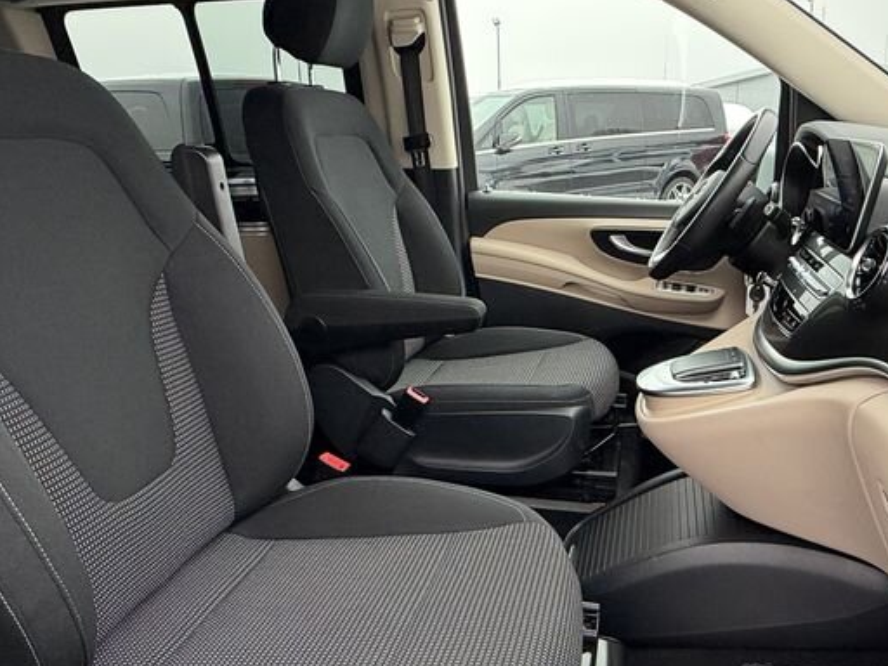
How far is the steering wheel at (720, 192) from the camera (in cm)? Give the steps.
Edges: (774, 113), (652, 279)
Physical size ≈ 41.1 cm
Size in the image = √((774 - 652)² + (279 - 113)²) = 206 px
Focal length ≈ 720 px
Depth = focal length · physical size / size in the image = 720 · 41.1 / 206 = 143.7 cm
